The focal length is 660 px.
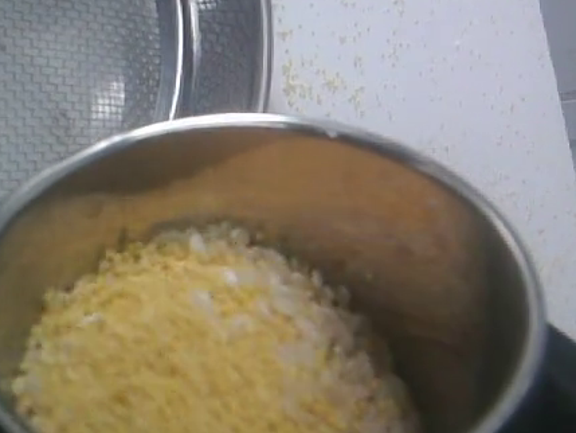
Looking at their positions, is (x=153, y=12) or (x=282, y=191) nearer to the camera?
(x=282, y=191)

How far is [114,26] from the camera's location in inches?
8.57

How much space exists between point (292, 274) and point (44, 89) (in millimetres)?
121

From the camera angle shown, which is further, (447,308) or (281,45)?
(281,45)

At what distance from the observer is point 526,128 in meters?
0.432

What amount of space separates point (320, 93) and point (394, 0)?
3.23 inches

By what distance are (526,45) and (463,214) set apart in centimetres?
37.8

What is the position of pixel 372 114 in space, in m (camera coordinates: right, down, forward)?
(0.042, -0.050, 0.325)

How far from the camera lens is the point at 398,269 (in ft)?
0.382

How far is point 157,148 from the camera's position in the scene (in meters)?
0.108

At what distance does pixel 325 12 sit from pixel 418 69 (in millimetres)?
74

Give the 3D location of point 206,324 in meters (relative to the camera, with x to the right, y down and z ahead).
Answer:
(-0.012, 0.015, 0.097)

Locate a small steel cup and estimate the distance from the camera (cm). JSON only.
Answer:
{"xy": [471, 260], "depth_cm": 10.3}

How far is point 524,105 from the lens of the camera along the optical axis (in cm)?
43.1

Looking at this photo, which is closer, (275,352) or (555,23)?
(275,352)

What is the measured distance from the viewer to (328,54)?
303mm

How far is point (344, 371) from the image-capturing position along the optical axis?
0.087m

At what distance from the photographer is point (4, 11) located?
19.1 cm
